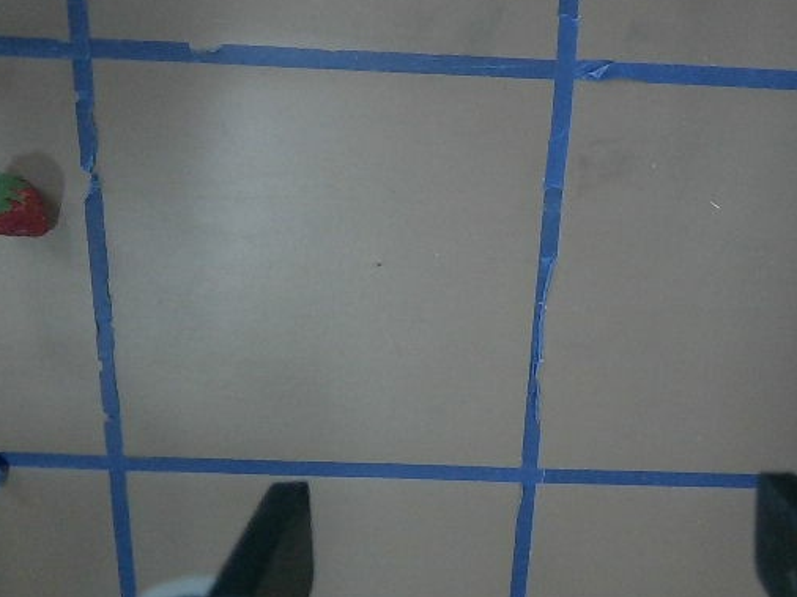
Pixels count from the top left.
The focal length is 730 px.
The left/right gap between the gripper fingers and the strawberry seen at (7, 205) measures 24.2 cm left.
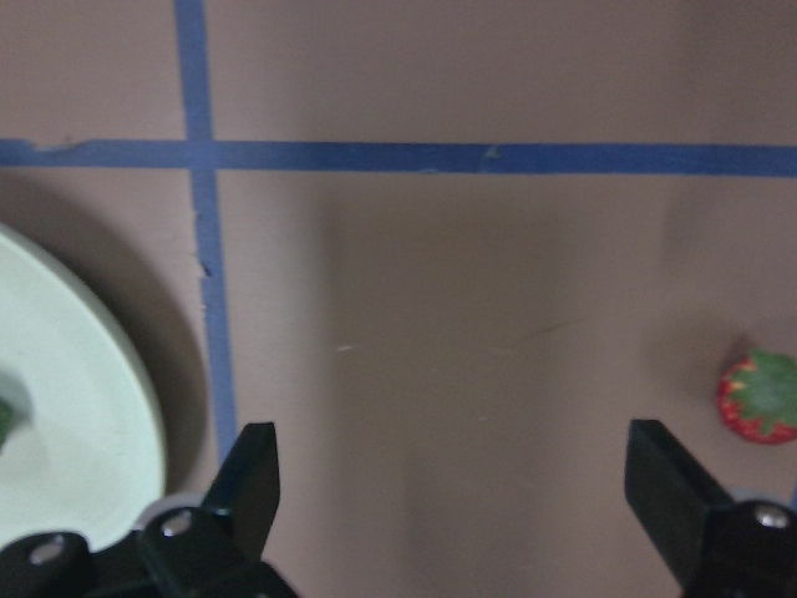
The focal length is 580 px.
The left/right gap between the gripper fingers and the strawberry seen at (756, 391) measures 10.3 cm right.
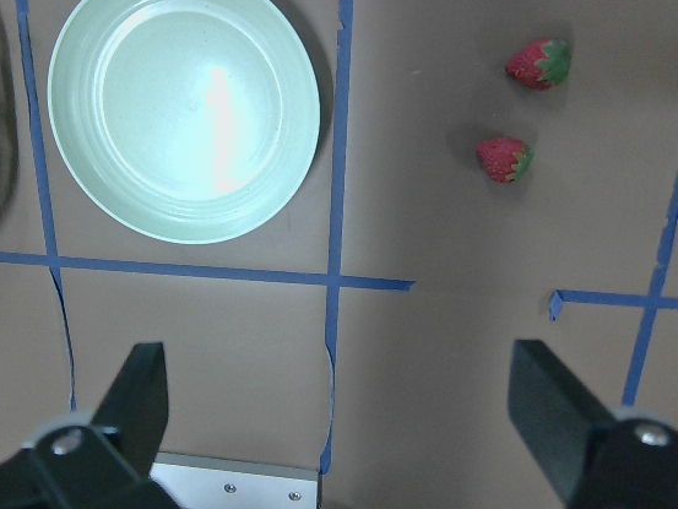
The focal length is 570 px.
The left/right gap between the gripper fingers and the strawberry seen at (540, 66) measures 13.5 cm right.
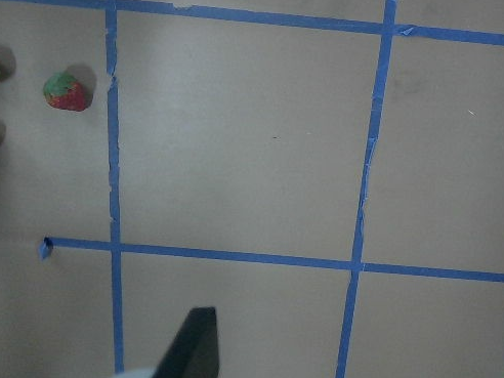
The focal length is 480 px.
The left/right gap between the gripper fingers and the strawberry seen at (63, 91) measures 23.6 cm left.
